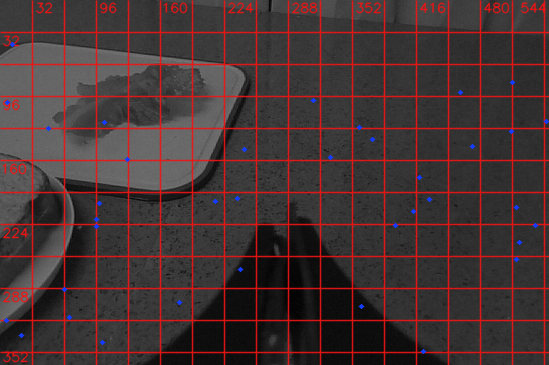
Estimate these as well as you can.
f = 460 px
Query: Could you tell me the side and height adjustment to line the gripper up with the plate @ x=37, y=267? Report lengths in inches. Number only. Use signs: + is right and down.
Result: [-6.6, 5.0]
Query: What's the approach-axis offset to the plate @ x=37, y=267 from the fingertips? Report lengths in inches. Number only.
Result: 6.4
